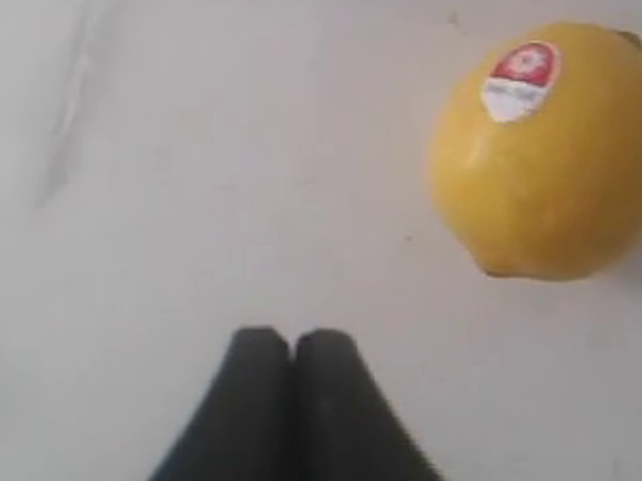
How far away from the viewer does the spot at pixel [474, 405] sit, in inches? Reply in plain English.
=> Along the camera's viewing axis, the spot at pixel [474, 405] is 11.8 inches out.
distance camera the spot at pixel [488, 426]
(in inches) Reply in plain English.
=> The spot at pixel [488, 426] is at a depth of 11.8 inches.
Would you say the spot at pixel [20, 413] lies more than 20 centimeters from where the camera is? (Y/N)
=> Y
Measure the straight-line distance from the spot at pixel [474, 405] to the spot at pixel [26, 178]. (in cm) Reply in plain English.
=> From the spot at pixel [474, 405] to the spot at pixel [26, 178] it is 14.8 centimeters.
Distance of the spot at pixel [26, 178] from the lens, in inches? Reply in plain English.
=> Relative to the camera, the spot at pixel [26, 178] sits at a depth of 12.6 inches.
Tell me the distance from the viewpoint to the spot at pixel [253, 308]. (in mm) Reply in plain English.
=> The estimated depth of the spot at pixel [253, 308] from the camera is 308 millimeters.
